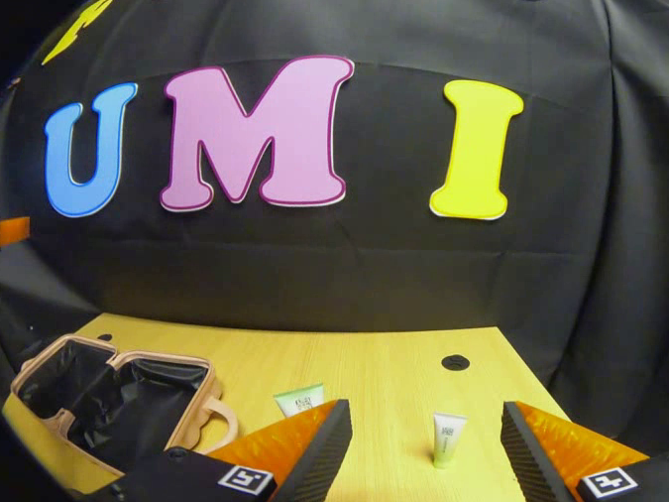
[request] i need the depth for the small pale-green skin care tube near 449,438
Answer in a sentence.
[reply] The small pale-green skin care tube near 449,438 sits about 10.5 inches away.
[request] What distance is the surface at 233,92 from the camera at? Tell me briefly.
[reply] 18.9 inches.
[request] Identify the one closer to the camera: the surface at 305,420 or the surface at 514,188. Answer in a sentence.
[reply] That would be the surface at 305,420.
[request] Could you work out the distance between the small pale-green skin care tube near 449,438 and the surface at 234,436? Tell me briefly.
[reply] Around 10.9 inches.
